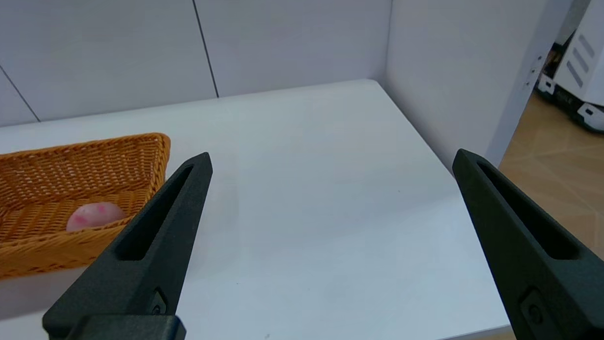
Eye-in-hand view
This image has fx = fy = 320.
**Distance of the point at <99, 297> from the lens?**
It's roughly 2.6 in from the lens.

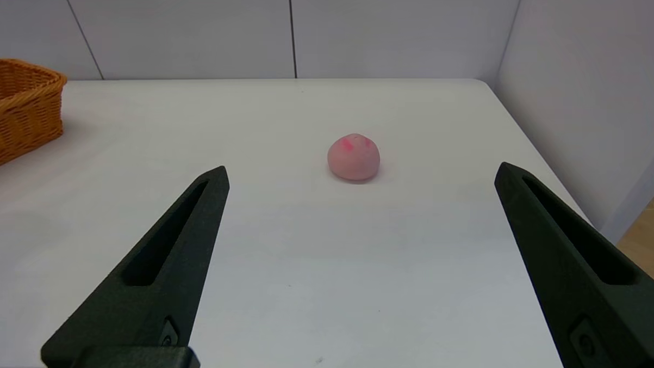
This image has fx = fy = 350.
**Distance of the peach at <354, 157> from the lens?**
It's roughly 15.8 in from the lens.

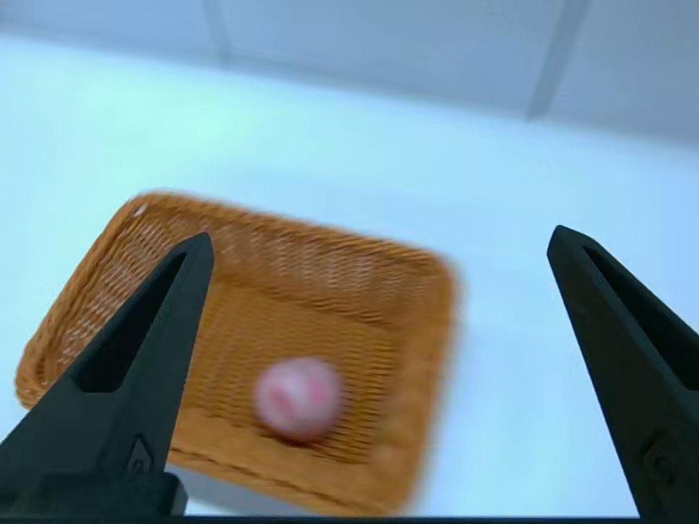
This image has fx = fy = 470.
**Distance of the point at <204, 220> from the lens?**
It's roughly 15.3 in from the lens.

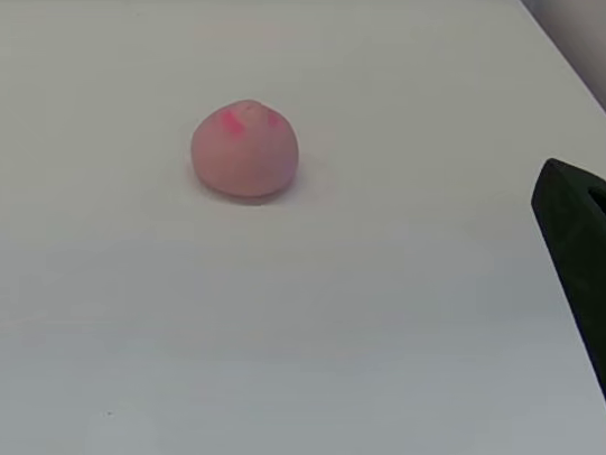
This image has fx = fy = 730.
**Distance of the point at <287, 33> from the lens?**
It's roughly 23.4 in from the lens.

